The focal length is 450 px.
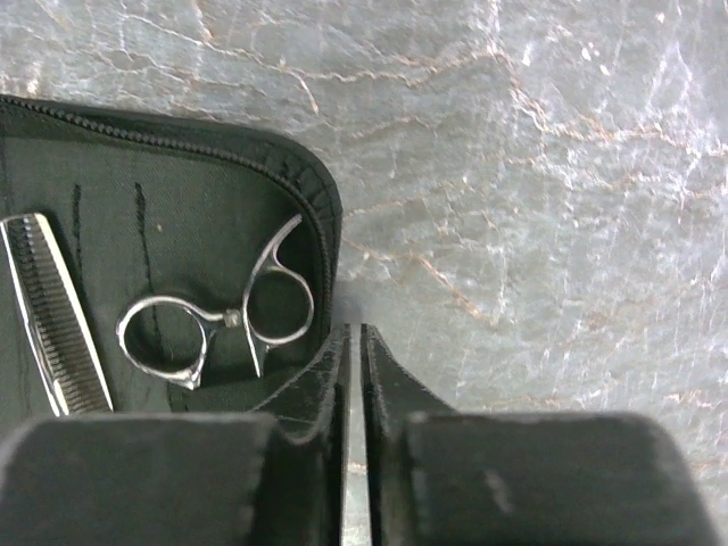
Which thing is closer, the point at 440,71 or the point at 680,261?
the point at 440,71

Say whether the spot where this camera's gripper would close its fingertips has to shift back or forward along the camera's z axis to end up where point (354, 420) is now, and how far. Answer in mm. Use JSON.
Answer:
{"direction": "back", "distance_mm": 47}

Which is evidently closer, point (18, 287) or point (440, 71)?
point (18, 287)

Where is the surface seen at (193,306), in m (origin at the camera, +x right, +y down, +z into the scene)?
(-0.050, 0.010, 0.133)

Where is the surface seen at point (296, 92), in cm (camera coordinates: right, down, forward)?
(-1.9, -5.2, 12.7)

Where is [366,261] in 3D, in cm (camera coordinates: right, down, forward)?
(0.2, -0.4, 15.2)

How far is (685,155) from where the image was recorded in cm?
18.7

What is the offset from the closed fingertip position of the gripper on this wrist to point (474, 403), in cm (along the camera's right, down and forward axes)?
(5.0, 3.4, 4.1)

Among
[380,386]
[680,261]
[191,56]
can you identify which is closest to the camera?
[380,386]

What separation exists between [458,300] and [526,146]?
0.201ft

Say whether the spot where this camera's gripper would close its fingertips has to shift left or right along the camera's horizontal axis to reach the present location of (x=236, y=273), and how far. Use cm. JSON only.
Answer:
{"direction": "left", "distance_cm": 3.6}

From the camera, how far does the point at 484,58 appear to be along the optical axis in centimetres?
14.3

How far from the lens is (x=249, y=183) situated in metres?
0.128

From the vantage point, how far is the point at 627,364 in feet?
0.714

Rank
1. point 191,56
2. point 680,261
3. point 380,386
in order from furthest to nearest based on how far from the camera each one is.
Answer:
point 680,261, point 191,56, point 380,386

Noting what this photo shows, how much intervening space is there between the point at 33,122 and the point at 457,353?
0.154 metres

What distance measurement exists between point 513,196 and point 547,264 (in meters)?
0.035

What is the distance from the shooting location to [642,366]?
0.729ft

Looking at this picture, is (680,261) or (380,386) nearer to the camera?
(380,386)

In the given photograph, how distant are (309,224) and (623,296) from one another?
151mm

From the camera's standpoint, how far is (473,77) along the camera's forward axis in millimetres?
144

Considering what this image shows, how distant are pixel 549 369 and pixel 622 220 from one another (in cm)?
7.2

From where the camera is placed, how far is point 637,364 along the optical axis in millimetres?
220

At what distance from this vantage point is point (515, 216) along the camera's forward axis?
0.167 m

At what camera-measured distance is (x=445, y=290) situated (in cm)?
16.6

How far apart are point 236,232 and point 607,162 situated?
14.4 cm

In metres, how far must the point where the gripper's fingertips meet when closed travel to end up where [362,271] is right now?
0.022
